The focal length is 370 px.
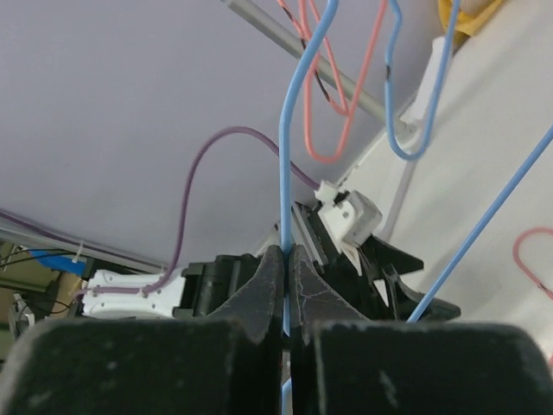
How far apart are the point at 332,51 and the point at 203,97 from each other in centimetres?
23.7

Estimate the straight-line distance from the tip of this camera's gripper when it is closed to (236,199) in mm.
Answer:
662

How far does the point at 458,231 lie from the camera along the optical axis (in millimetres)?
505

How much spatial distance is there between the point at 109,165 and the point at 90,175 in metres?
0.04

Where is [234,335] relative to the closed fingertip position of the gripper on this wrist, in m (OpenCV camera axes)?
(-0.009, -0.004, -0.112)

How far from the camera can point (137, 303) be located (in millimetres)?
455

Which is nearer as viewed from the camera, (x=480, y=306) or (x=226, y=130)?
(x=480, y=306)

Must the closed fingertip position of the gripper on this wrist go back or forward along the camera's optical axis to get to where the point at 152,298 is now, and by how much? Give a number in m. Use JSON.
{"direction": "forward", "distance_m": 0.298}

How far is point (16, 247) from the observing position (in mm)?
788

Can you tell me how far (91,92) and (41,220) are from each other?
289mm

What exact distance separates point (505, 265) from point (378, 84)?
41.7 cm

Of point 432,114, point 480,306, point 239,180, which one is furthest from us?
point 239,180

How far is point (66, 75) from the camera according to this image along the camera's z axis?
0.58m

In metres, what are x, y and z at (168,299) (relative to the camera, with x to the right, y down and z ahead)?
(-0.125, 0.106, 0.436)

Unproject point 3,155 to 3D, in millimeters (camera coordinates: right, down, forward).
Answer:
(-457, -88, 639)

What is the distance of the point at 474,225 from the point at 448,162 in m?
0.11

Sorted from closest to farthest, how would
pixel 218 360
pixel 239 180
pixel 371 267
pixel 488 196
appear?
pixel 218 360
pixel 371 267
pixel 488 196
pixel 239 180

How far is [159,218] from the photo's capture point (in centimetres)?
79.1

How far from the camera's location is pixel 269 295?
0.09 m

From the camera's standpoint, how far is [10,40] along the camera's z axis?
53.8 cm

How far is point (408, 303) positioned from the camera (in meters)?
0.35

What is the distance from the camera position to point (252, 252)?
918 millimetres

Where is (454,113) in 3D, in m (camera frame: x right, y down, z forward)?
(0.283, -0.149, 0.579)

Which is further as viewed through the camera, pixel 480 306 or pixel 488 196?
pixel 488 196

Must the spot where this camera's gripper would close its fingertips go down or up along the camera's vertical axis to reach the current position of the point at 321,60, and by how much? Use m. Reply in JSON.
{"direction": "up", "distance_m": 0.213}

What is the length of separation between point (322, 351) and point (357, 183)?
0.69 m
